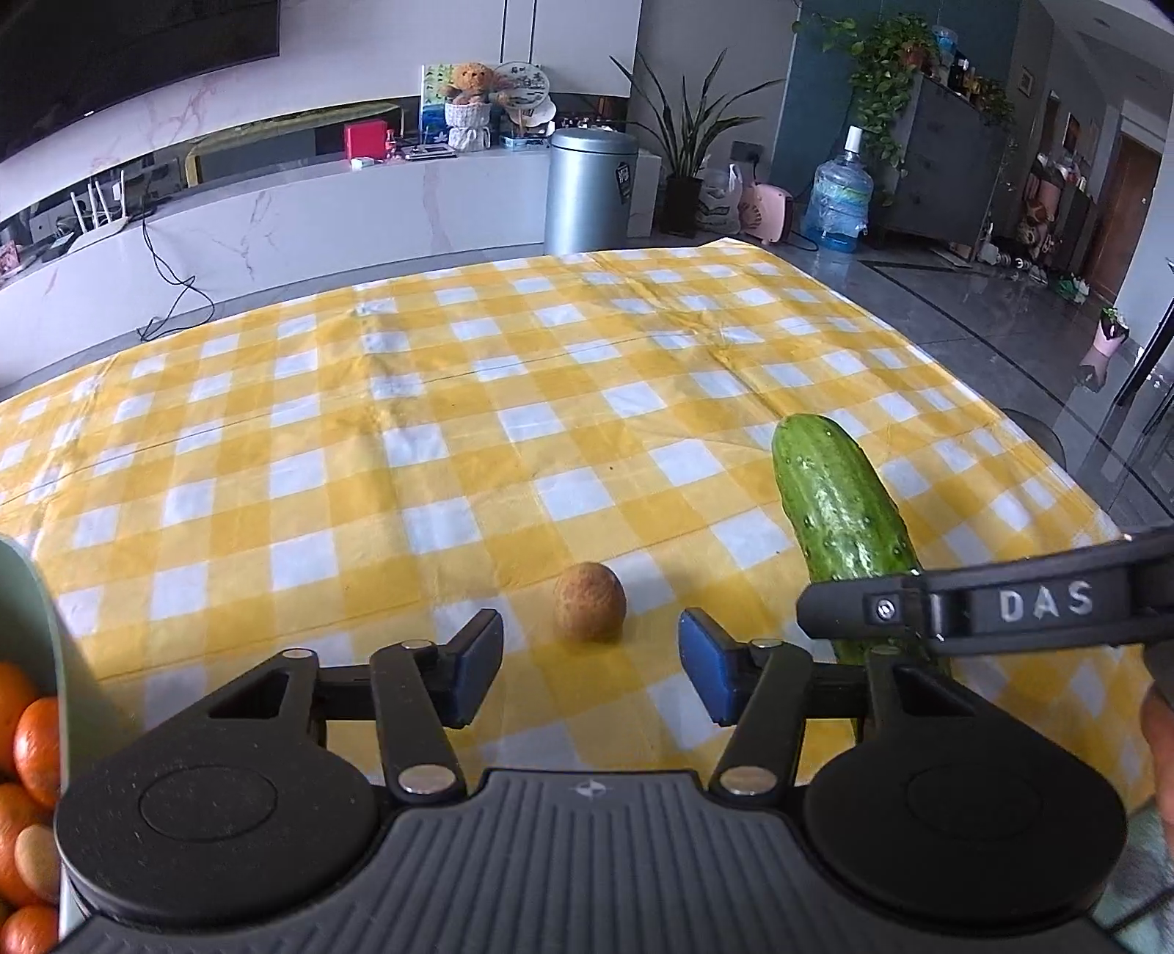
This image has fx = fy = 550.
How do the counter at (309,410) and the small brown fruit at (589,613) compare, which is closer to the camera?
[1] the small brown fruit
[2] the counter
1
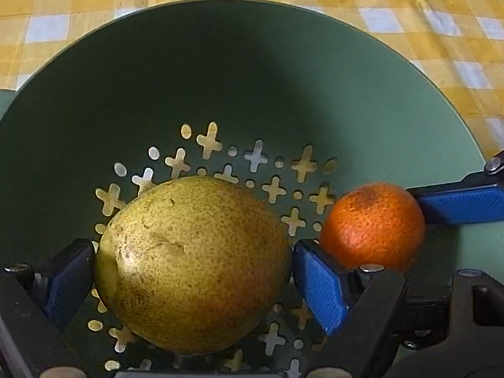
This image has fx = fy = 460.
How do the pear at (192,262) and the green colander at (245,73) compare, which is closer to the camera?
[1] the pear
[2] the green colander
1
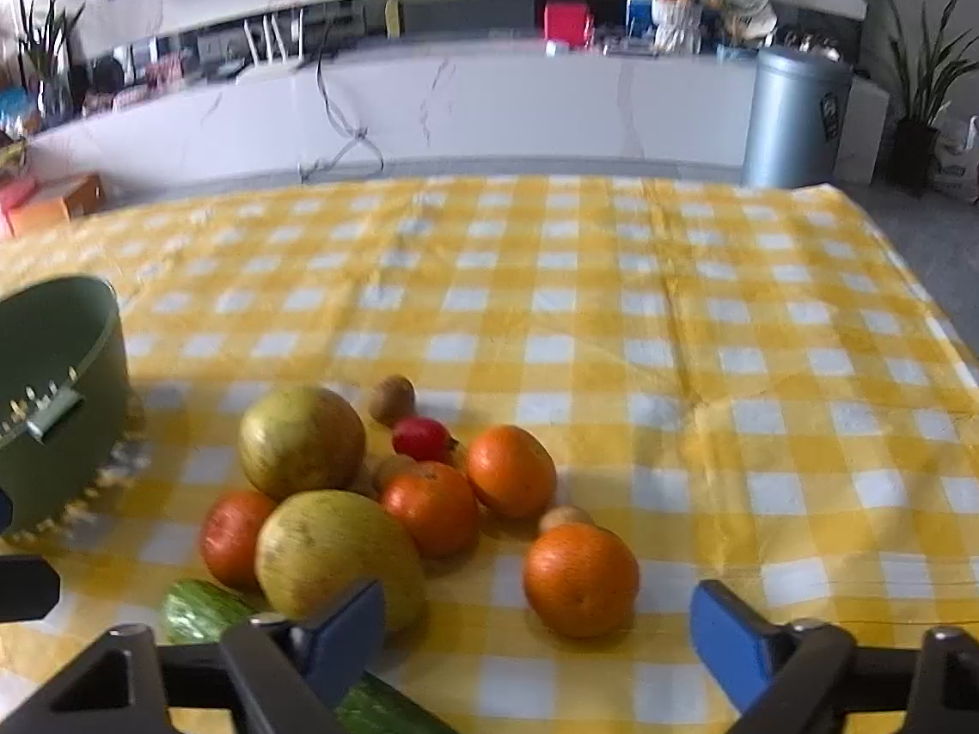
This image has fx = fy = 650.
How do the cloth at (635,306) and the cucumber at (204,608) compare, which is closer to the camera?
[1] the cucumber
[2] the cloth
1
